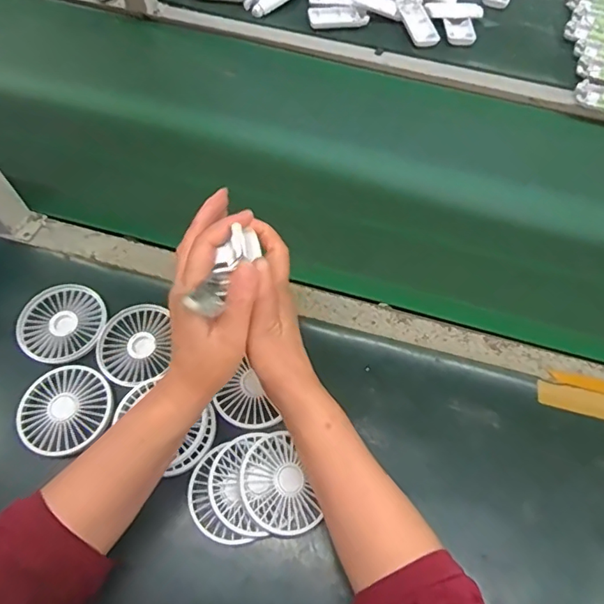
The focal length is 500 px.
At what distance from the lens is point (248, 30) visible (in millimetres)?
801

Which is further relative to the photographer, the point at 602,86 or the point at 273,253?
the point at 602,86

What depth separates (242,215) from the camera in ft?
1.309

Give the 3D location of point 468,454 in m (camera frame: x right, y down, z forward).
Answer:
(0.164, 0.149, 0.496)

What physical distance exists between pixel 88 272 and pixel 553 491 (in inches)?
21.41

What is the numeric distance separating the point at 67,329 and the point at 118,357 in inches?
2.71

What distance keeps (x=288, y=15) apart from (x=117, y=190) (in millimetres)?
421

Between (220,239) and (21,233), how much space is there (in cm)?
35.7

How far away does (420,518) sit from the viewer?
40.2 centimetres

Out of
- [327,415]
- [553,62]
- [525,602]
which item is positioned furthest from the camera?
[553,62]

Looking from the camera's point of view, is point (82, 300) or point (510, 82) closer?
point (82, 300)

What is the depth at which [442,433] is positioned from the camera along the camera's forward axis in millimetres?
508

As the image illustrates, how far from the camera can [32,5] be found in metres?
0.854

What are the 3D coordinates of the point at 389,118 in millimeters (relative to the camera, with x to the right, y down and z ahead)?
(125, -263, 707)

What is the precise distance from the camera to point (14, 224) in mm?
615

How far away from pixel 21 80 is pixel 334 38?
1.624ft

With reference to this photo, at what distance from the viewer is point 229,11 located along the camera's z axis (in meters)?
0.824

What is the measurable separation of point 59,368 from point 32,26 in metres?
0.633

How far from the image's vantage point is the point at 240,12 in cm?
82.1

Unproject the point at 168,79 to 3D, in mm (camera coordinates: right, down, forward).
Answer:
(-198, -332, 747)

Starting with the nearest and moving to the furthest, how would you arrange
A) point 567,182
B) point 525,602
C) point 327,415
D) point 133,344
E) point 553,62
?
point 327,415 → point 525,602 → point 133,344 → point 567,182 → point 553,62

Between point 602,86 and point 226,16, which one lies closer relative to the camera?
point 602,86

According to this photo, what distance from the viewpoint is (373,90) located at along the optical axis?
70.7cm
